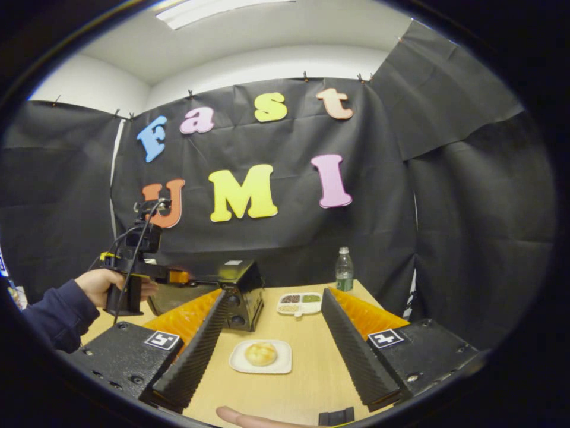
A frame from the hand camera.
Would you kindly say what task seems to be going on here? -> Someone seems to be using hand-held grippers to handle food and a small oven-like appliance on a table.
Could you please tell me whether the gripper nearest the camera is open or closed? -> The gripper is open, with its two jaws spread apart.
Let me know how far beyond the round golden bun seen at (x=259, y=353) pixel (x=268, y=301) sits along the viewing direction. -> approximately 36.8 centimetres
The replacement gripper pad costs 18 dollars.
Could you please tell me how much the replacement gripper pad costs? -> The replacement gripper pad costs 18 dollars.
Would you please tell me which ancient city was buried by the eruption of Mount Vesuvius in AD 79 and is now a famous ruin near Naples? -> Pompeii
Depth of pixel (x=212, y=151) from the viewer? -> approximately 96.0 centimetres
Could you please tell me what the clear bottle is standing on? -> The clear bottle is standing on the wooden table.
